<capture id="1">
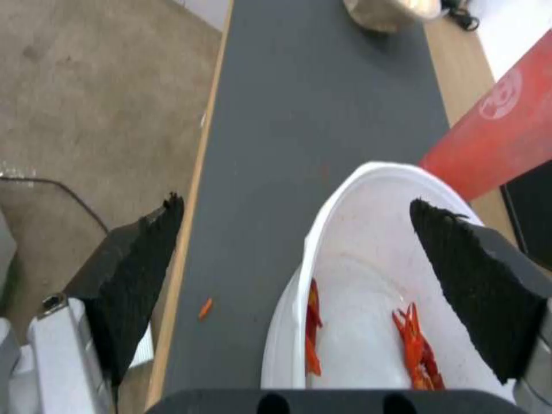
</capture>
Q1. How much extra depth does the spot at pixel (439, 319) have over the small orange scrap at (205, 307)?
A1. 48 millimeters

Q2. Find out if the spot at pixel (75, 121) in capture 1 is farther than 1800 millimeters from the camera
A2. no

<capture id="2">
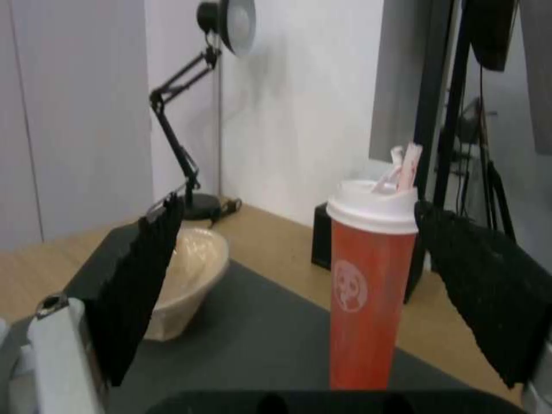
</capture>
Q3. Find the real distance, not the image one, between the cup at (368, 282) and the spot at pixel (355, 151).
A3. 482 millimeters

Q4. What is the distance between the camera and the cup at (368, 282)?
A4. 248 millimeters

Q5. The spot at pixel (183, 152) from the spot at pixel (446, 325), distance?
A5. 716 millimeters

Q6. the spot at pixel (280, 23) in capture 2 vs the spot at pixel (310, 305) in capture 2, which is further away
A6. the spot at pixel (280, 23) in capture 2

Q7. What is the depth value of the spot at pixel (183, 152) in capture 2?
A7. 820 millimeters

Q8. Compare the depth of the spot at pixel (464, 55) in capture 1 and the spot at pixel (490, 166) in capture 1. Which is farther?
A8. the spot at pixel (464, 55) in capture 1

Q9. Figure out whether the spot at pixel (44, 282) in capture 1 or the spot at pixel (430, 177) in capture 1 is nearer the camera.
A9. the spot at pixel (430, 177) in capture 1

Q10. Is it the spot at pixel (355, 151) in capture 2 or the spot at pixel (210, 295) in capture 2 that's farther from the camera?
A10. the spot at pixel (355, 151) in capture 2

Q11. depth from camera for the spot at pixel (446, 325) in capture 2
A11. 447 millimeters

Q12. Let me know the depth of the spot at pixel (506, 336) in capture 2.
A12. 80 millimeters

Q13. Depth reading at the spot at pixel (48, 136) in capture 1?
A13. 905 millimeters

